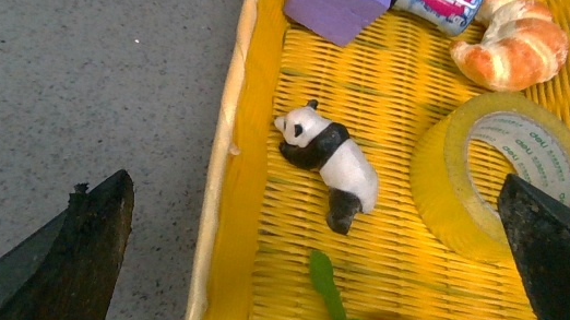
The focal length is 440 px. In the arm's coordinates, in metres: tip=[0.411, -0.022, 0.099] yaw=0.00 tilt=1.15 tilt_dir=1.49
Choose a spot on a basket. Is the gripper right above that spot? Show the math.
Basket: pixel (256, 310)
Spot straight below the gripper: (234, 310)
Gap right in the image ~ 0.016 m
Gap up in the image ~ 0.006 m
Image right, in the arm's axes = (cos(yaw), sin(yaw)) = (cos(0.00), sin(0.00)) = (1.000, 0.000)
Image up, in the arm's axes = (-sin(yaw), cos(yaw)) = (0.000, 1.000)
Move = gap right * image right + gap up * image up = 0.016 * (1.000, 0.000) + 0.006 * (0.000, 1.000) = (0.016, 0.006) m
Goal = tip + move = (0.411, -0.022) + (0.016, 0.006) = (0.427, -0.016) m
Distance to move = sqrt(0.016**2 + 0.006**2) = 0.017 m
Lined up (within 0.02 m)? 0.017 < 0.02, so yes
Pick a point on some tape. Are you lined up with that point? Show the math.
Tape: pixel (539, 146)
Spot straight below the gripper: (234, 310)
Gap right in the image ~ 0.212 m
Gap up in the image ~ 0.115 m
Image right, in the arm's axes = (cos(yaw), sin(yaw)) = (cos(0.00), sin(0.00)) = (1.000, 0.000)
Image up, in the arm's axes = (-sin(yaw), cos(yaw)) = (0.000, 1.000)
Move = gap right * image right + gap up * image up = 0.212 * (1.000, 0.000) + 0.115 * (0.000, 1.000) = (0.212, 0.115) m
Goal = tip + move = (0.411, -0.022) + (0.212, 0.115) = (0.623, 0.093) m
Distance to move = sqrt(0.212**2 + 0.115**2) = 0.241 m
Lined up (within 0.02 m)? 0.241 >= 0.02, so no
